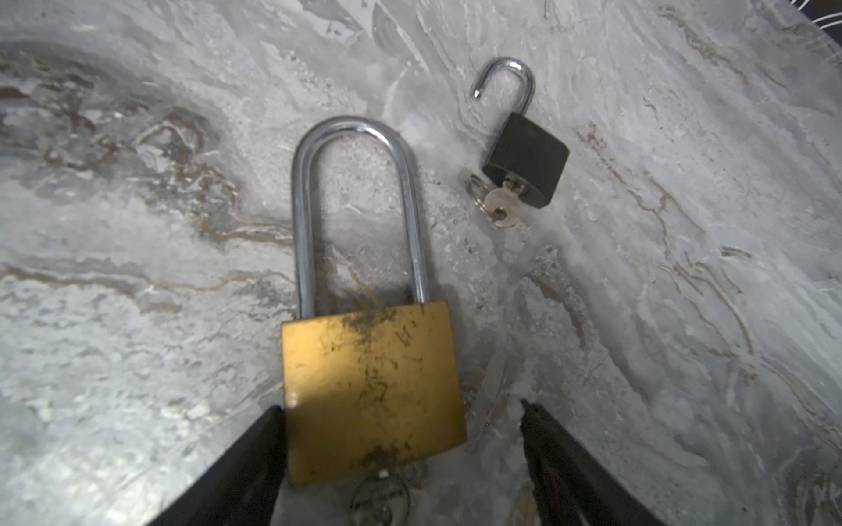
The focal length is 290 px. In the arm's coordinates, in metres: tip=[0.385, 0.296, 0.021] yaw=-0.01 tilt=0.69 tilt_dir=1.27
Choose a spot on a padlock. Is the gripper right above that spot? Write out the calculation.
Padlock: pixel (372, 399)
Where the gripper would land: (402, 423)
Gap right in the picture ≈ -0.010 m
Gap up in the picture ≈ 0.008 m
Picture right, in the arm's axes = (cos(yaw), sin(yaw)) = (cos(-0.01), sin(-0.01)) = (1.000, -0.010)
Picture up, in the arm's axes = (-sin(yaw), cos(yaw)) = (0.010, 1.000)
Move = gap right * picture right + gap up * picture up = -0.010 * (1.000, -0.010) + 0.008 * (0.010, 1.000) = (-0.010, 0.008) m
Goal = tip + move = (0.385, 0.296) + (-0.010, 0.008) = (0.375, 0.304) m
Distance to move = sqrt((-0.010)^2 + 0.008^2) = 0.013 m
Lined up (within 0.02 m)? 0.013 < 0.02, so yes
